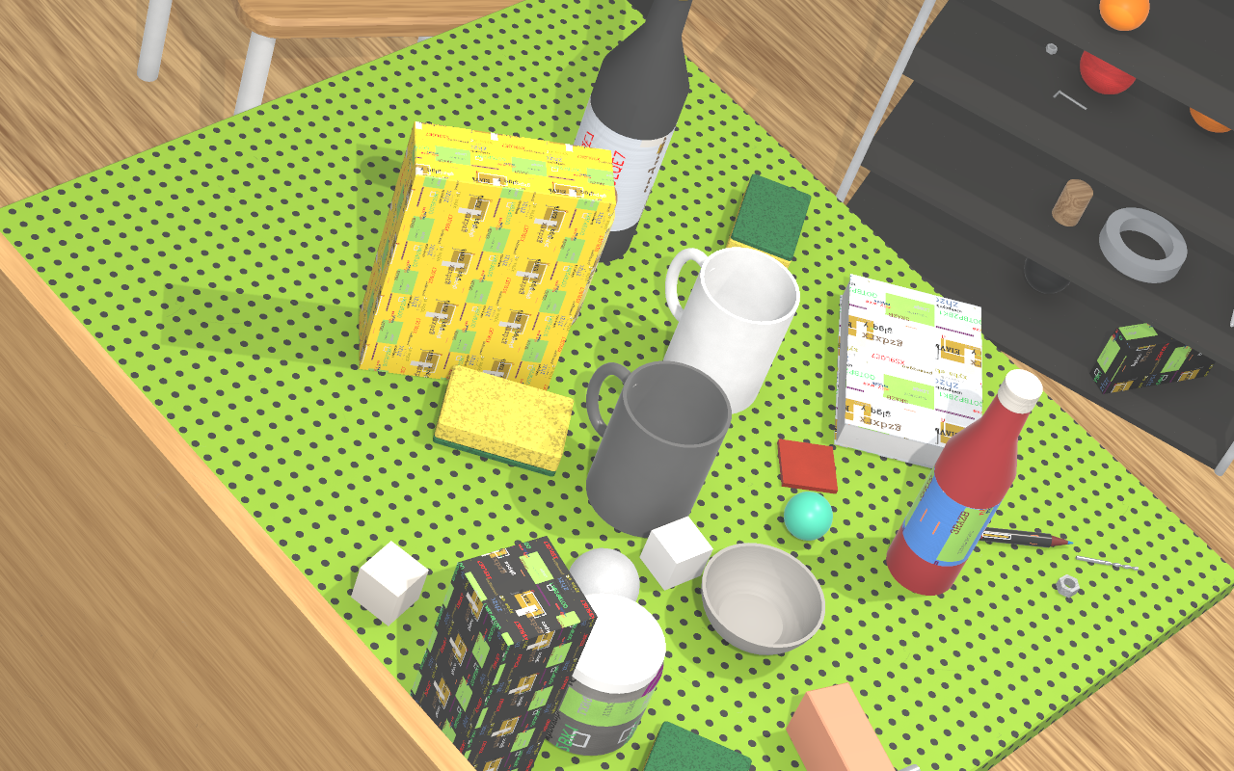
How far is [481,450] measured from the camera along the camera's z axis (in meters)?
2.155

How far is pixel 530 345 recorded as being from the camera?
7.142 feet

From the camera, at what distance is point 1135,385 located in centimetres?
362.8

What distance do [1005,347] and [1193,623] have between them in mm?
465

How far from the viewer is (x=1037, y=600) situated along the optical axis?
221.4 centimetres

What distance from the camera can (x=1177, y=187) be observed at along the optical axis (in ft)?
11.184

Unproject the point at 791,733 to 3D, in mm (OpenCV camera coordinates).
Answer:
(133, 266, 2051)

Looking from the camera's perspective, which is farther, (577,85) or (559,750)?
(577,85)

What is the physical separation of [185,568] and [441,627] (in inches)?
7.27

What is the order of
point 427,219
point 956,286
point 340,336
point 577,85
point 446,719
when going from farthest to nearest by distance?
point 956,286, point 577,85, point 340,336, point 427,219, point 446,719

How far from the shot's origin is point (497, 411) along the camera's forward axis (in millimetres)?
2158

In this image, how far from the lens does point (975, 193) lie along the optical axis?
11.667ft

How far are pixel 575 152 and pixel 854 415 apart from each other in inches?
13.97

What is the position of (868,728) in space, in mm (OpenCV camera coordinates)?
(188, 256, 2012)

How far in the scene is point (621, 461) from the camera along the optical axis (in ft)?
6.892

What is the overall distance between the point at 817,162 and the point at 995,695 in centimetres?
174.1

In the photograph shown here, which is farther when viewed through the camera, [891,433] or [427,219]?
[891,433]
